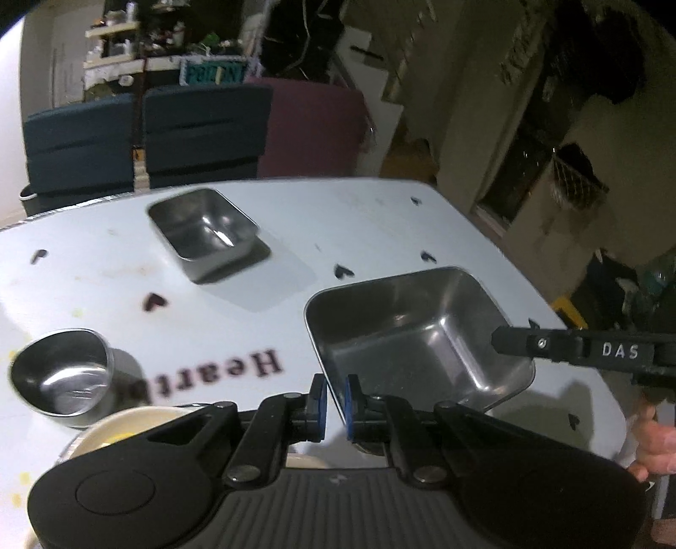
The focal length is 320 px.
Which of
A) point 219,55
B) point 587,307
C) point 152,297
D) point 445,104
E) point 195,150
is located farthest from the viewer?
point 445,104

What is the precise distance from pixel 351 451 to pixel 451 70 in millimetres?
2739

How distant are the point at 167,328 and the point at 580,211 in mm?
1832

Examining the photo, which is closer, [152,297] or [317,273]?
[152,297]

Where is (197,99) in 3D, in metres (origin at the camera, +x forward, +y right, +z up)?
(0.600, -0.346, 0.523)

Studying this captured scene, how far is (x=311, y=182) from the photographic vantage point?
0.52 metres

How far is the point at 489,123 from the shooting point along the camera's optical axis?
194.2cm

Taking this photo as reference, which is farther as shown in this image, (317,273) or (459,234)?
(459,234)

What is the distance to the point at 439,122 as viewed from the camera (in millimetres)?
2310

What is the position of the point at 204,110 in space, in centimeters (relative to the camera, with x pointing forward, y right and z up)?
(63.2, -33.6, 50.7)

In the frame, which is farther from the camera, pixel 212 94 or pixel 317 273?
pixel 212 94

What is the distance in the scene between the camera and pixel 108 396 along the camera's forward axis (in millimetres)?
189

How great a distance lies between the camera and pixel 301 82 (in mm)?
1318

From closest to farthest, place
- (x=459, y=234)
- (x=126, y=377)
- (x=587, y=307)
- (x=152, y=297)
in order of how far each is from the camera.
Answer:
1. (x=126, y=377)
2. (x=152, y=297)
3. (x=459, y=234)
4. (x=587, y=307)

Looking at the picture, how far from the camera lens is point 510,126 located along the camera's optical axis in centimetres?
182.1

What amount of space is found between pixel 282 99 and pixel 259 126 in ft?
2.66

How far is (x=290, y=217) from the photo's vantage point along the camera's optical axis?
432mm

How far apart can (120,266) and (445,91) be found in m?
2.68

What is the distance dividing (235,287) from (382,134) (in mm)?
2129

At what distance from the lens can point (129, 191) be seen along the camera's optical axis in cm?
64.0

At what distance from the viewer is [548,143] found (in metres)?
1.67

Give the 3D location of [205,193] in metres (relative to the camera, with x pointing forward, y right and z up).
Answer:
(0.356, -0.166, 0.148)

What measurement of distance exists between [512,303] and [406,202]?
26.7 cm
